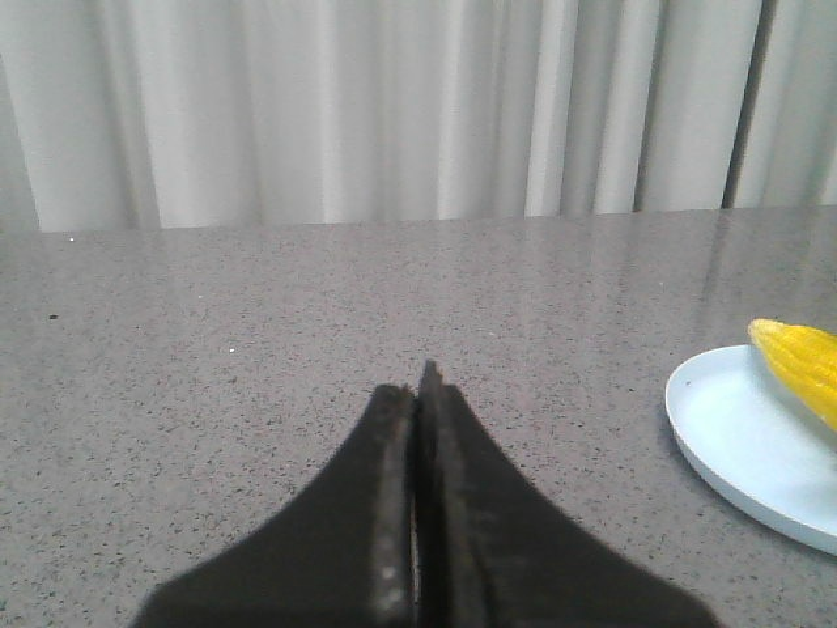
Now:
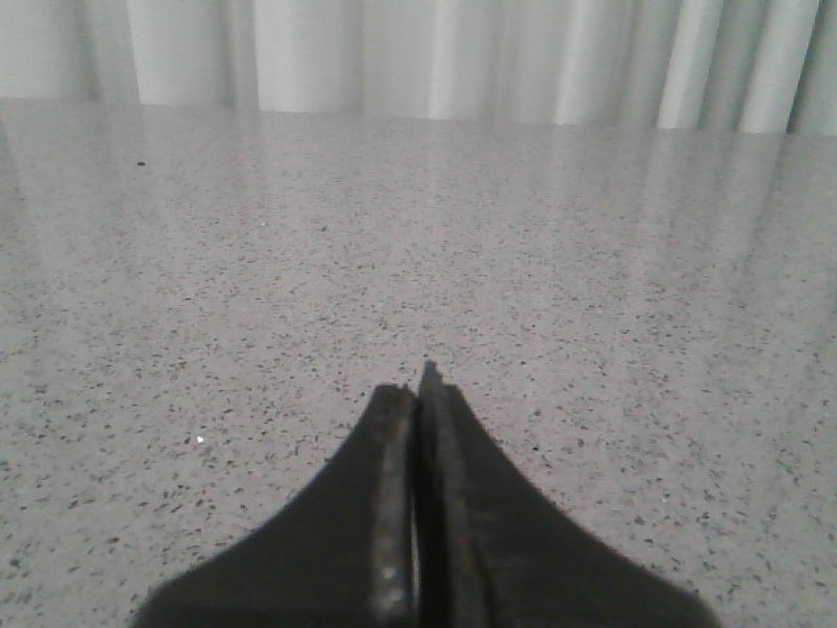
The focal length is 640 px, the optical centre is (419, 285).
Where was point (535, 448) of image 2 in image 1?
hidden
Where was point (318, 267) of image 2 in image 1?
[229, 427]
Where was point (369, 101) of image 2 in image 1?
[267, 209]
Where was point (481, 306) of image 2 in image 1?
hidden
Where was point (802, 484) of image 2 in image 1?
hidden
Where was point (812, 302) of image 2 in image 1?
[632, 416]
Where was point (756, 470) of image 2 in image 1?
hidden
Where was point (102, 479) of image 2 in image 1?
out of view
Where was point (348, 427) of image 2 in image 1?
hidden
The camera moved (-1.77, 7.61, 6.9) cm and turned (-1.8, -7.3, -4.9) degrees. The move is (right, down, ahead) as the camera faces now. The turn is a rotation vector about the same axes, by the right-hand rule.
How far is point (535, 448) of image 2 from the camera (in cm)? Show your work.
Same point in image 1: hidden, so can't triangulate
Depth by eye ≈ 22.1 cm
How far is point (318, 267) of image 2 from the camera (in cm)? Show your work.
Same point in image 1: (229, 427)
Lens distortion: small
With the camera's turn undone = (229, 427) rotated by (1.8, 7.3, 4.9) degrees = (306, 389)
Shift in y = 389 - 267 = 122 px
Pixels from centre = 389 - 285 = 104 px
Depth = (focal length · move down - pixels from centre · move ahead) / shift = (640 · 7.61 - 104 · 6.9) / 122 = (4870.4 - 717.6) / 122 = 4152.8 / 122 = 34.0 cm
